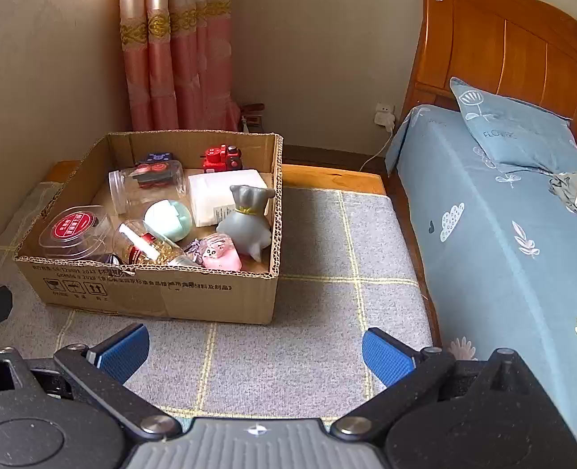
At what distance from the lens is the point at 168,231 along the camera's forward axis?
0.331 meters

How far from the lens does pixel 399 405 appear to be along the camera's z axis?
6.3 cm

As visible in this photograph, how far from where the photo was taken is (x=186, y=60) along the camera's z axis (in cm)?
70.7

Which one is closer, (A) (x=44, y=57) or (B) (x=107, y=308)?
(B) (x=107, y=308)

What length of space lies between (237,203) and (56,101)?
0.442 m

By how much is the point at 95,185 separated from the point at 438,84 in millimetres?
1221

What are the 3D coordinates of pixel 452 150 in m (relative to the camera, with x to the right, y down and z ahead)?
(0.503, -0.259, 0.902)

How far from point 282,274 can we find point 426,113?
1009 millimetres

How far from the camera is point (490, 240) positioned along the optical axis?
2.175ft

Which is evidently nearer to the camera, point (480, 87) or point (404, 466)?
point (404, 466)

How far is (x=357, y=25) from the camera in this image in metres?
1.129

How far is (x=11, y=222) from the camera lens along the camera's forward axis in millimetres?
365

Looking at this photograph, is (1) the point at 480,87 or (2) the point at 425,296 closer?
(2) the point at 425,296

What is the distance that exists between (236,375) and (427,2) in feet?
4.332

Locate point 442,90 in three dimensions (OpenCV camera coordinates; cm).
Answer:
(60.8, -56.1, 111.3)

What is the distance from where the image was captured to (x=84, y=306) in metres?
0.284

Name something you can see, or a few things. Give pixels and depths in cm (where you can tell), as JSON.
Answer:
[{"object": "red lid", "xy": [74, 226], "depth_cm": 28.6}, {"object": "white box", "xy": [223, 195]}, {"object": "open cardboard box", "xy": [161, 289], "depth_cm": 26.3}, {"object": "mat", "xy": [322, 302], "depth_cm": 33.9}, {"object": "mint round case", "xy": [169, 220], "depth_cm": 33.9}, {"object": "bed", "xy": [513, 236], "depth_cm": 64.2}]

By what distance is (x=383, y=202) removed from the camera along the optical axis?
0.474m
